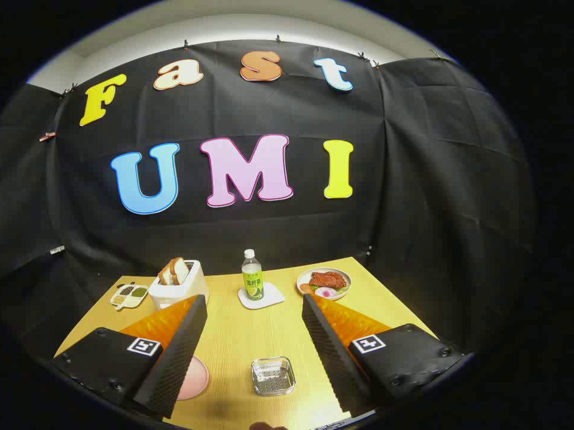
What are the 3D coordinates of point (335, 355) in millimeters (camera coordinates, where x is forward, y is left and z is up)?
(72, -29, -80)

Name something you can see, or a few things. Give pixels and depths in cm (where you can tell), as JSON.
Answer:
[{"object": "toaster", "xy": [180, 291], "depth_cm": 41.8}, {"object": "small condiment tray", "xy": [128, 294], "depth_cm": 53.5}, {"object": "food plate", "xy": [324, 282], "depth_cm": 62.3}, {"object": "wire cutlery holder", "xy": [273, 376]}, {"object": "wooden table", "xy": [240, 334], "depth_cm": 43.1}, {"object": "bottle", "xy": [252, 275], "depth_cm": 54.8}]

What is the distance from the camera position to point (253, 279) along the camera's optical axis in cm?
55.2

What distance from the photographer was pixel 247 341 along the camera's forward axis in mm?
406

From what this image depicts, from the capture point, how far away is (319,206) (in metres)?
0.815

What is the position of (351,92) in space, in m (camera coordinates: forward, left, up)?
(0.717, -0.334, 0.662)

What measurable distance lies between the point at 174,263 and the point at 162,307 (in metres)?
0.164

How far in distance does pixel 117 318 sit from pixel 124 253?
15.50 inches

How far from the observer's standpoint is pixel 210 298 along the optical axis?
605 mm

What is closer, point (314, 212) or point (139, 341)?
point (139, 341)

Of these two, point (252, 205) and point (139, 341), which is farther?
point (252, 205)

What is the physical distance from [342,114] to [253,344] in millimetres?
1006

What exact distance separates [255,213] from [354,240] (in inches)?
20.00

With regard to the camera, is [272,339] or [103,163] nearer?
[272,339]

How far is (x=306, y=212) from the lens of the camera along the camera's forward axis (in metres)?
0.807

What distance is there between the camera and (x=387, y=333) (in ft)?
0.239

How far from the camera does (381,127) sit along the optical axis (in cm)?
79.7

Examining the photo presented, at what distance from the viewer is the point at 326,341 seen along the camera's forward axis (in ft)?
0.289
